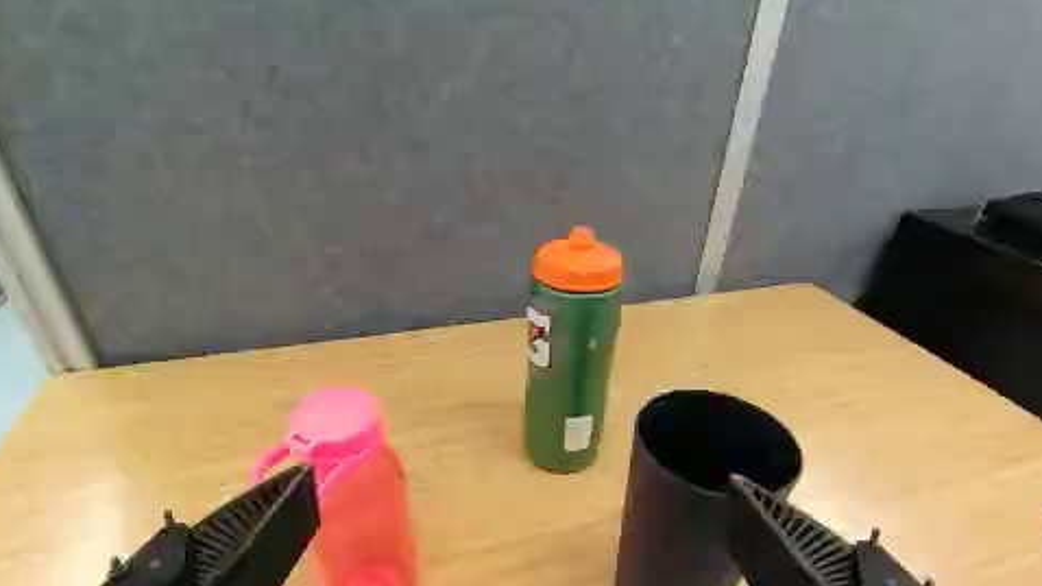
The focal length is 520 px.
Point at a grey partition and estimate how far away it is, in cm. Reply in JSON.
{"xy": [325, 105], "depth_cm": 55.0}
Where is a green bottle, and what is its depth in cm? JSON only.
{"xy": [572, 369], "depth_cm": 41.9}
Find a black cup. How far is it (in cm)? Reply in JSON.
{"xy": [674, 574], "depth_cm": 29.6}
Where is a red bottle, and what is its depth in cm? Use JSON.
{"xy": [371, 530], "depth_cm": 31.7}
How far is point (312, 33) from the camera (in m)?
0.512
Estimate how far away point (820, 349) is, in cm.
68.7
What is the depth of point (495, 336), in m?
0.693
